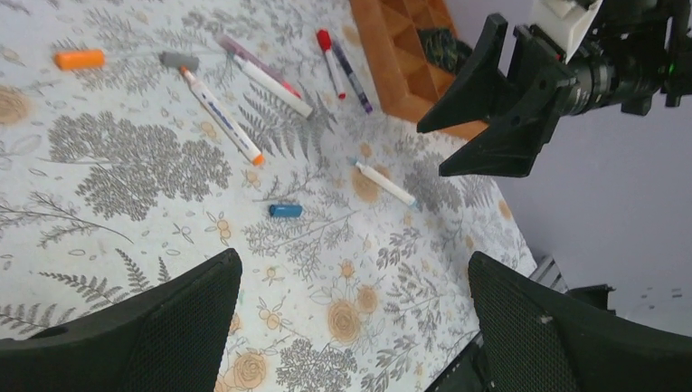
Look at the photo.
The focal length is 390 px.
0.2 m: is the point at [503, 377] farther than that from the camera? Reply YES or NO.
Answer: NO
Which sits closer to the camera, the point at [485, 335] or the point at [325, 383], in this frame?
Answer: point at [485, 335]
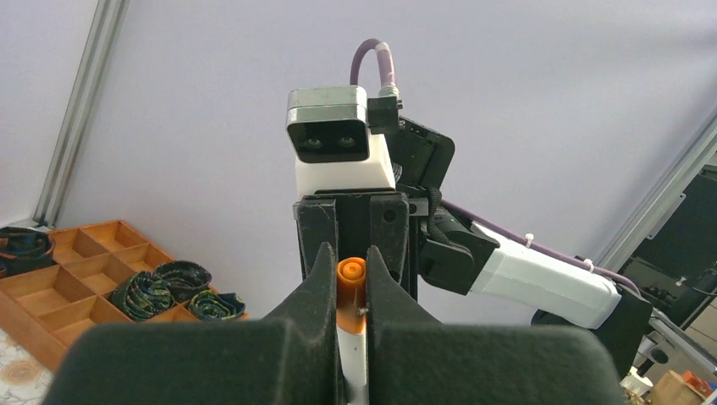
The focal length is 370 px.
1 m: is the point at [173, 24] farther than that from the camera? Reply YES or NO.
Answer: NO
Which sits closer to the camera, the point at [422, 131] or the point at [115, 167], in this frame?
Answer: point at [422, 131]
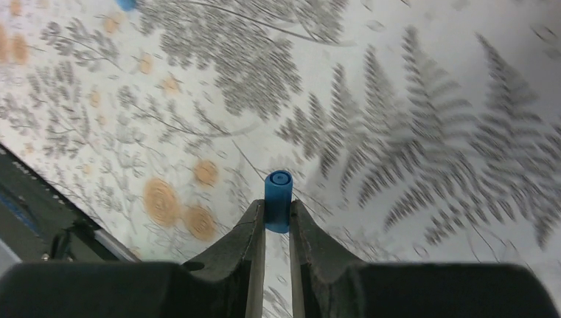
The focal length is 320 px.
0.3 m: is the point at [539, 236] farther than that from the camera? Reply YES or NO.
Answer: NO
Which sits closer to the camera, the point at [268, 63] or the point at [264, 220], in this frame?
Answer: point at [264, 220]
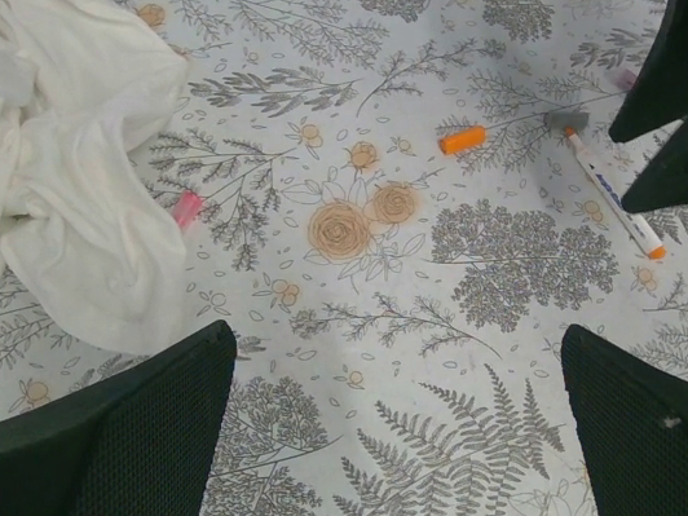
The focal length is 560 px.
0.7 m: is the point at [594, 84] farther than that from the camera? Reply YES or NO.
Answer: NO
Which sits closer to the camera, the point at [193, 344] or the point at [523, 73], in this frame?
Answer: point at [193, 344]
